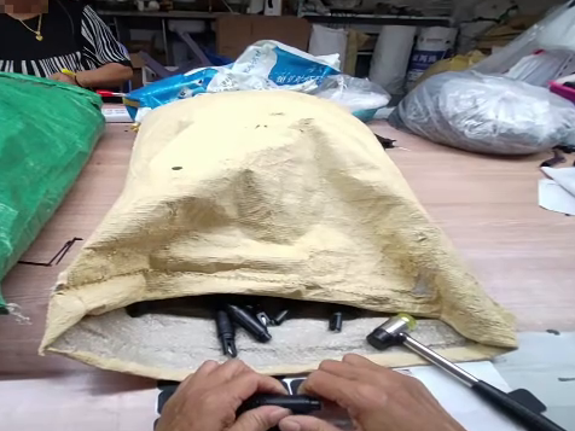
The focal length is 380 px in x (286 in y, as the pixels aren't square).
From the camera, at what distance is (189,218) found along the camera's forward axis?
0.399 m

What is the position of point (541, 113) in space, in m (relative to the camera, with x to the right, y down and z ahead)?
(0.540, -0.291, 0.908)

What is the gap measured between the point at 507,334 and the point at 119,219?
41.8 centimetres

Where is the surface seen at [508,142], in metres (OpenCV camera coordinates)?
(0.492, -0.216, 0.933)

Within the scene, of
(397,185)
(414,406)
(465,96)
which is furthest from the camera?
(465,96)

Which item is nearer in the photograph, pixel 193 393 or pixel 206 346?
pixel 193 393

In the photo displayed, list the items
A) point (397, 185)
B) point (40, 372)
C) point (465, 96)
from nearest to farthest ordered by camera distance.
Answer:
point (40, 372) → point (397, 185) → point (465, 96)

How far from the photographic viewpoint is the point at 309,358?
0.379 m

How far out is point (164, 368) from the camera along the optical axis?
33.9 cm

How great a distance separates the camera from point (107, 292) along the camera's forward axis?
339 millimetres

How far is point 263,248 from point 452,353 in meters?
0.248

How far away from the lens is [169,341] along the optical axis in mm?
378

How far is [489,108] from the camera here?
93.0 centimetres

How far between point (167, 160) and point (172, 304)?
0.220 m

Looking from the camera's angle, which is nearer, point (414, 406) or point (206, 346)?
point (414, 406)

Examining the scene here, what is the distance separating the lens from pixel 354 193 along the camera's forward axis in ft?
1.609

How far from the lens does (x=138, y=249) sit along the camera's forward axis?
1.234 feet

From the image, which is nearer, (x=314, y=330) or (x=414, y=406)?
(x=414, y=406)

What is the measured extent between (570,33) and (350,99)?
68.4 cm

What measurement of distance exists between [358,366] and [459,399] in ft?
0.386

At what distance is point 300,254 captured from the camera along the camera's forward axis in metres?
0.434

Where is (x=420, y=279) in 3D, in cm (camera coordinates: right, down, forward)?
(15.4, 10.1, 46.0)

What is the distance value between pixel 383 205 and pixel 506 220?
0.358 metres
